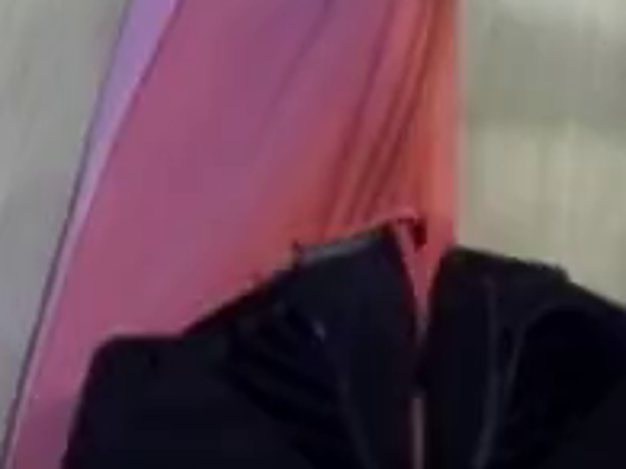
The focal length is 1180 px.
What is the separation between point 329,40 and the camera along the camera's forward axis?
23.0 cm

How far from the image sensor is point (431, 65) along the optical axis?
22.3 centimetres

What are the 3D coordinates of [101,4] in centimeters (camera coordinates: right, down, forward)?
(-5.3, -5.8, 29.9)

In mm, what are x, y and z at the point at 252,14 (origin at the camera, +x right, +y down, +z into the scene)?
(-14, -50, 268)

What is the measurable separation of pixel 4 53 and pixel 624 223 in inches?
7.00

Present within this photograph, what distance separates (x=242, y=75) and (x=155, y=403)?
0.449 feet

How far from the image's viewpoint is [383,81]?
221 millimetres

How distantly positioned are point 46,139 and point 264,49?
0.063m

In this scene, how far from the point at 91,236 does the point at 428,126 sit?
9.5 cm

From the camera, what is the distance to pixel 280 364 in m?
0.145

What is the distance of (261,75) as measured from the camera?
25.9cm

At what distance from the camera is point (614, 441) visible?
13.2 cm

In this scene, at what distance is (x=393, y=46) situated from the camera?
22.2cm

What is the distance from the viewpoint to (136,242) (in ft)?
0.891

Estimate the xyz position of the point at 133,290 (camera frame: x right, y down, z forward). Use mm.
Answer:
(-40, 12, 267)

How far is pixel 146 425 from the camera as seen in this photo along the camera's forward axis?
135 millimetres
